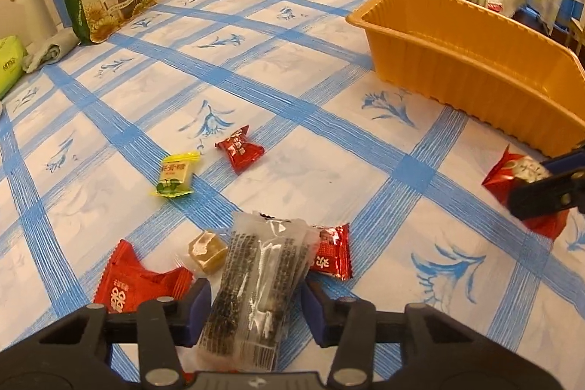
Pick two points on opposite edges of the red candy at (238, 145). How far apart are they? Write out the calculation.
True size ≈ 2.7 cm
Edges: (231, 135), (252, 164)
Size in the image = √((252 - 231)² + (164 - 135)²) = 36 px
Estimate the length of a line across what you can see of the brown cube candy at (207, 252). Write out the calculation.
True size ≈ 2.1 cm
Edges: (195, 263), (224, 240)
Size in the image = √((224 - 195)² + (263 - 240)²) = 37 px
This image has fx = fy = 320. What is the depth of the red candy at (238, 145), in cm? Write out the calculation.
Depth = focal length × true size / size in the image = 320 × 2.7 / 36 = 24.0 cm
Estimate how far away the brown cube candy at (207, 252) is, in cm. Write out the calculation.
Depth = focal length × true size / size in the image = 320 × 2.1 / 37 = 18.2 cm
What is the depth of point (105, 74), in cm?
36.7
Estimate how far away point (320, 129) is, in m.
0.249
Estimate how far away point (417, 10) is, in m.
0.326
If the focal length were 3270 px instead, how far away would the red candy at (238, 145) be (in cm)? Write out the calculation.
Depth = focal length × true size / size in the image = 3270 × 2.7 / 36 = 245.2 cm
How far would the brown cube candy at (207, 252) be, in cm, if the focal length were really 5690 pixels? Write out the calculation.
Depth = focal length × true size / size in the image = 5690 × 2.1 / 37 = 322.9 cm
